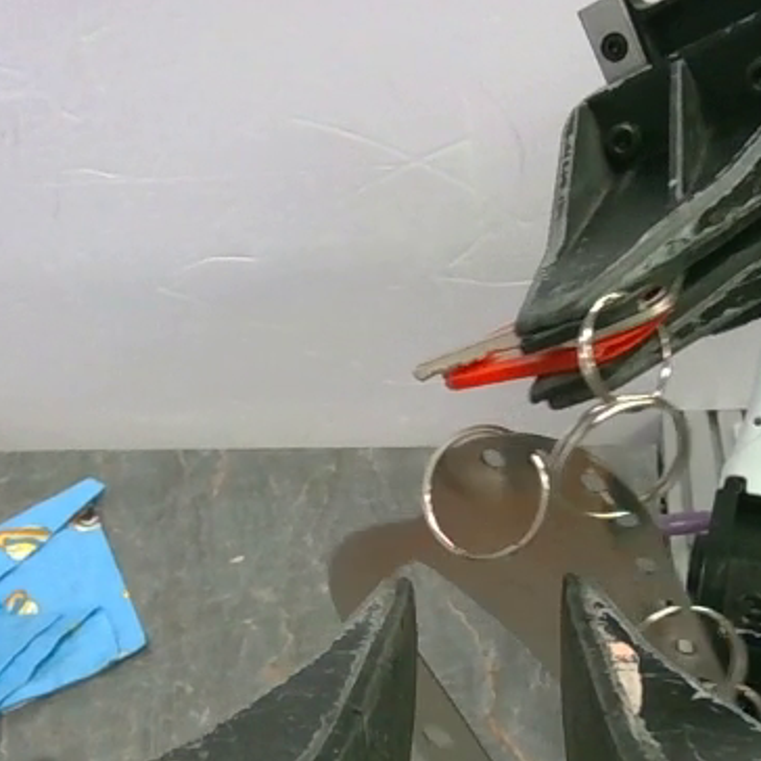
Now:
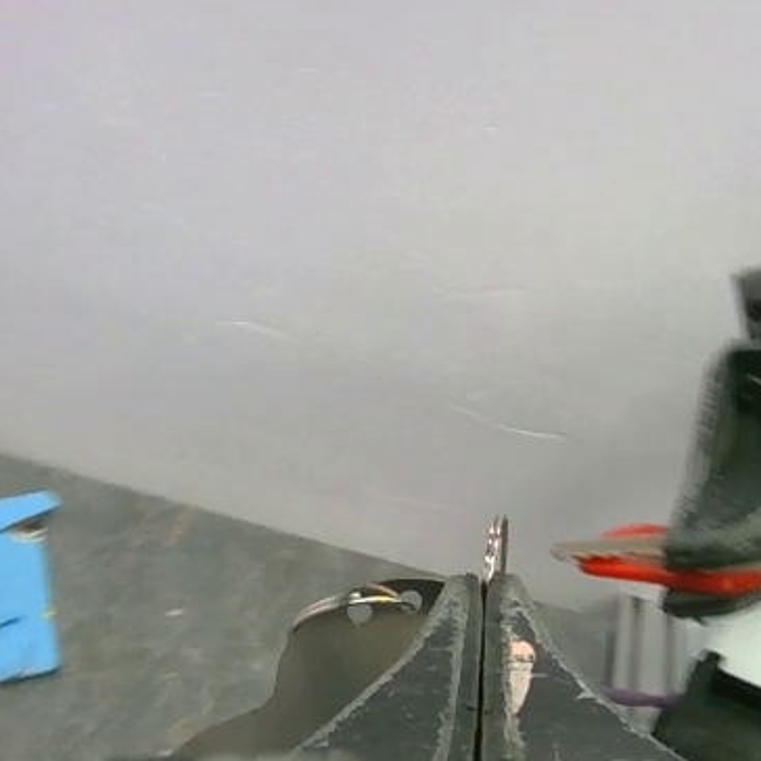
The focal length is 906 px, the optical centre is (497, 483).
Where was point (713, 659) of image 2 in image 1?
[737, 483]
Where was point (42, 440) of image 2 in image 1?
[74, 425]
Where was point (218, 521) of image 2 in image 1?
[255, 456]
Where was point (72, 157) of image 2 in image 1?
out of view
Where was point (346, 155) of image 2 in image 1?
[245, 56]
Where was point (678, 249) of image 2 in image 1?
hidden
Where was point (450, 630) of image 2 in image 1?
on the gripper
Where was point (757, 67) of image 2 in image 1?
out of view
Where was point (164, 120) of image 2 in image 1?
[57, 79]
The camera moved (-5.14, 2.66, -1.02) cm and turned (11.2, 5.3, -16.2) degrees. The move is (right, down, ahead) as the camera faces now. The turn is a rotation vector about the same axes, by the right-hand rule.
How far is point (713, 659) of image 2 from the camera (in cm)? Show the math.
Same point in image 1: (737, 483)
Lens distortion: small
With the camera's turn undone = (737, 483) rotated by (-11.2, -5.3, 16.2) degrees = (620, 715)
Parallax in x = 620 - 713 = -93 px
Pixels from centre = 620 - 497 = 123 px
Depth = (focal length · move right - pixels from centre · move ahead) / parallax = (906 · (-5.14) - 123 · (-1.02)) / (-93) = (-4656.84 - (-125.46)) / (-93) = -4531.38 / (-93) = 48.7 cm
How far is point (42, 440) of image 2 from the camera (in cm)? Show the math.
Same point in image 1: (74, 425)
Lens distortion: small
With the camera's turn undone = (74, 425) rotated by (-11.2, -5.3, 16.2) degrees = (-19, 469)
Parallax in x = -19 - 42 = -61 px
Pixels from centre = -19 - 497 = -516 px
Depth = (focal length · move right - pixels from centre · move ahead) / parallax = (906 · (-5.14) - (-516) · (-1.02)) / (-61) = (-4656.84 - 526.32) / (-61) = -5183.16 / (-61) = 85.0 cm
